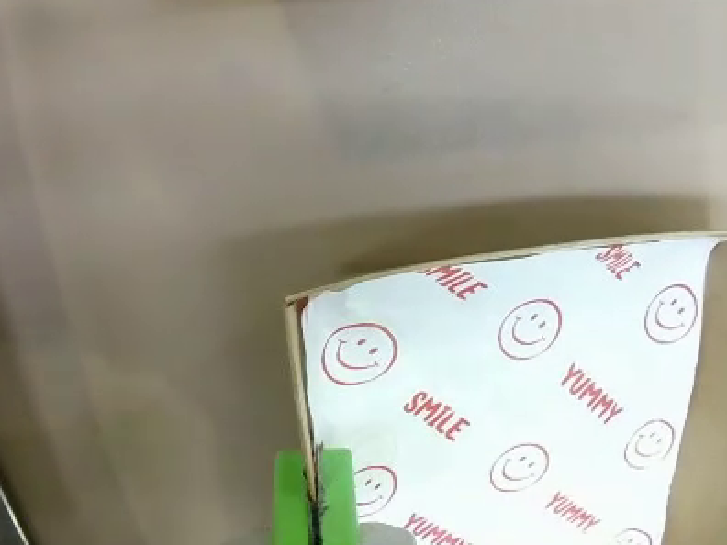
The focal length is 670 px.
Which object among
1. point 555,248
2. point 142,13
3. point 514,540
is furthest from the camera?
point 514,540

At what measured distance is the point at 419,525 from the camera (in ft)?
0.597

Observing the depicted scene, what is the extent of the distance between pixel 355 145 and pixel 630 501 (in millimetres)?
143

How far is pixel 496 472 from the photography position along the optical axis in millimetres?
181

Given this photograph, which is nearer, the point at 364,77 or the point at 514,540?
the point at 364,77

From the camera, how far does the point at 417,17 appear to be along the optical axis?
0.476 feet

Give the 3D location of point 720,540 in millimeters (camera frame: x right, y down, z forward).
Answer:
(115, 84, 180)

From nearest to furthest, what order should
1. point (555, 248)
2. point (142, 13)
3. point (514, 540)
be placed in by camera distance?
point (142, 13)
point (555, 248)
point (514, 540)

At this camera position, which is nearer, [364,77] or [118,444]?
[364,77]

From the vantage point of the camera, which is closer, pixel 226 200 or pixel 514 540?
pixel 226 200

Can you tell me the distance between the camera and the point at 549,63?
0.153 meters

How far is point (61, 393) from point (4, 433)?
0.078ft

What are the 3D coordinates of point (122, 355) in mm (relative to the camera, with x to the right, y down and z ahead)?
(-61, 21, 161)

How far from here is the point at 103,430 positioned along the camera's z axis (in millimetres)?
167

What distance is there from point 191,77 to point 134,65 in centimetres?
1.3

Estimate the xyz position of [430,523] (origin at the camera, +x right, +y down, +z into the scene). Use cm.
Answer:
(2.0, 7.3, 18.3)

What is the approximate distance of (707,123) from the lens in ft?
0.538

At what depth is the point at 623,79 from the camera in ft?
0.514

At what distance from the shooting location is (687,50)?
0.157 metres

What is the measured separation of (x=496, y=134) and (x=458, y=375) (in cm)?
6.1

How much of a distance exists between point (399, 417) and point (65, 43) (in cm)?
12.3

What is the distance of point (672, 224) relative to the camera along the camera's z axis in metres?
0.172

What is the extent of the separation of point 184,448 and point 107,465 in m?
0.023
